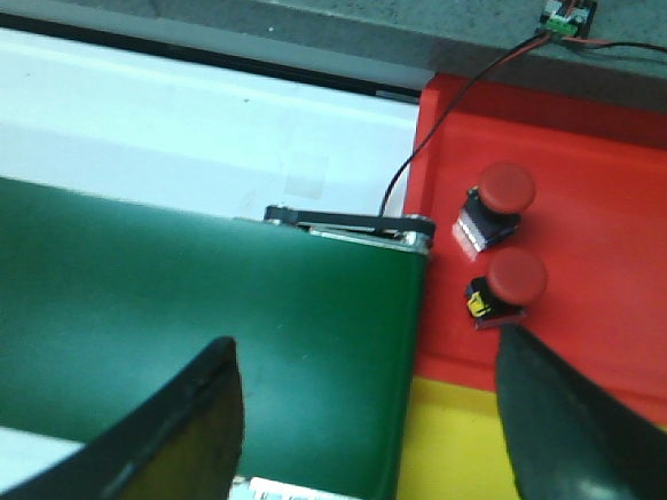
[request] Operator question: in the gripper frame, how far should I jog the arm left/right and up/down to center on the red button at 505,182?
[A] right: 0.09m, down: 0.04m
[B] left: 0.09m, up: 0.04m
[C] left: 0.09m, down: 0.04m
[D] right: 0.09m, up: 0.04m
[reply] [A]
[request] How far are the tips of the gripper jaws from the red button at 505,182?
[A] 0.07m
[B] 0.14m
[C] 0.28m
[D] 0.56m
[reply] [C]
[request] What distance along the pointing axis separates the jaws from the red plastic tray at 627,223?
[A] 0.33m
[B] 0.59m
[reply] [A]
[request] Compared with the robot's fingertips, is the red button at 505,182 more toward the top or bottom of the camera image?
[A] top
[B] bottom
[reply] [A]
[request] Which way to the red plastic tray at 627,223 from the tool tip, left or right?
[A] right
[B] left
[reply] [A]
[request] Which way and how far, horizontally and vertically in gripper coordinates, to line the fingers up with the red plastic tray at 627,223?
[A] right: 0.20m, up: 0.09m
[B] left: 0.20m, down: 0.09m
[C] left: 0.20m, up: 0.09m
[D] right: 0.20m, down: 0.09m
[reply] [D]
